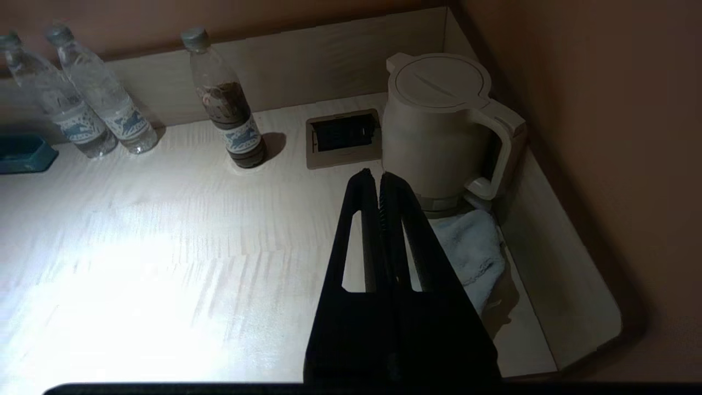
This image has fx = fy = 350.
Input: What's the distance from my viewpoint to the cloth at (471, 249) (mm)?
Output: 400
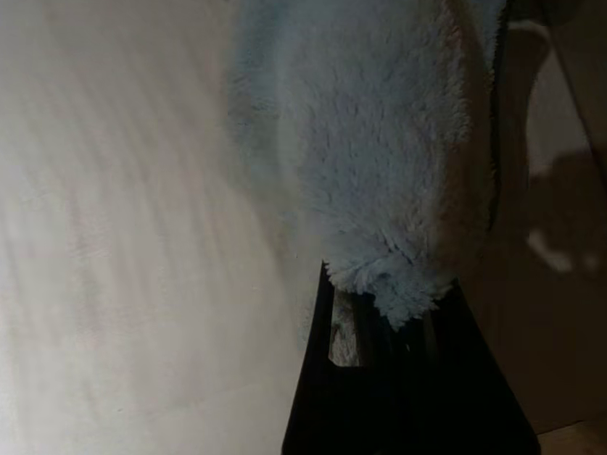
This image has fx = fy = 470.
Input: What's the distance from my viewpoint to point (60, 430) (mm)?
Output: 267
